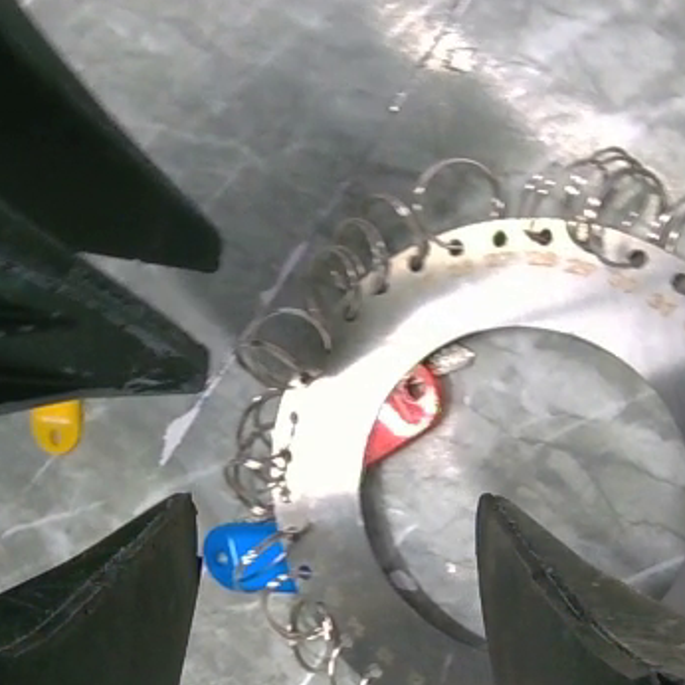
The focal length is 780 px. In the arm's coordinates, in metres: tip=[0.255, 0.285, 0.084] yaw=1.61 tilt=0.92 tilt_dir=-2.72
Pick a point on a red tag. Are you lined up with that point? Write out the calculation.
Red tag: pixel (414, 404)
Where the gripper would land if lowered vertically: (457, 472)
Gap right in the image ≈ -0.010 m
Gap up in the image ≈ 0.018 m
Image right, in the arm's axes = (cos(yaw), sin(yaw)) = (cos(1.61), sin(1.61)) = (-0.039, 0.999)
Image up, in the arm's axes = (-sin(yaw), cos(yaw)) = (-0.999, -0.039)
Move = gap right × image right + gap up × image up = -0.010 × (-0.039, 0.999) + 0.018 × (-0.999, -0.039) = (-0.018, -0.011) m
New position = tip + move = (0.255, 0.285) + (-0.018, -0.011) = (0.237, 0.274) m
Distance to move = √((-0.018)² + (-0.011)²) = 0.021 m
Lined up (within 0.02 m)? 0.021 ≥ 0.02, so no
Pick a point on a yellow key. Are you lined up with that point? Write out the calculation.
Yellow key: pixel (58, 420)
Where the gripper would land if lowered vertically: (457, 472)
Gap right in the image ≈ -0.145 m
Gap up in the image ≈ 0.011 m
Image right, in the arm's axes = (cos(yaw), sin(yaw)) = (cos(1.61), sin(1.61)) = (-0.039, 0.999)
Image up, in the arm's axes = (-sin(yaw), cos(yaw)) = (-0.999, -0.039)
Move = gap right × image right + gap up × image up = -0.145 × (-0.039, 0.999) + 0.011 × (-0.999, -0.039) = (-0.005, -0.145) m
New position = tip + move = (0.255, 0.285) + (-0.005, -0.145) = (0.250, 0.140) m
Distance to move = √((-0.005)² + (-0.145)²) = 0.145 m
Lined up (within 0.02 m)? 0.145 ≥ 0.02, so no
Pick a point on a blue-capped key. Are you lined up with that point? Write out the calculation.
Blue-capped key: pixel (242, 553)
Where the gripper would land if lowered vertically: (457, 472)
Gap right in the image ≈ -0.067 m
Gap up in the image ≈ -0.028 m
Image right, in the arm's axes = (cos(yaw), sin(yaw)) = (cos(1.61), sin(1.61)) = (-0.039, 0.999)
Image up, in the arm's axes = (-sin(yaw), cos(yaw)) = (-0.999, -0.039)
Move = gap right × image right + gap up × image up = -0.067 × (-0.039, 0.999) + (-0.028) × (-0.999, -0.039) = (0.031, -0.066) m
New position = tip + move = (0.255, 0.285) + (0.031, -0.066) = (0.286, 0.219) m
Distance to move = √(0.031² + (-0.066)²) = 0.073 m
Lined up (within 0.02 m)? 0.073 ≥ 0.02, so no
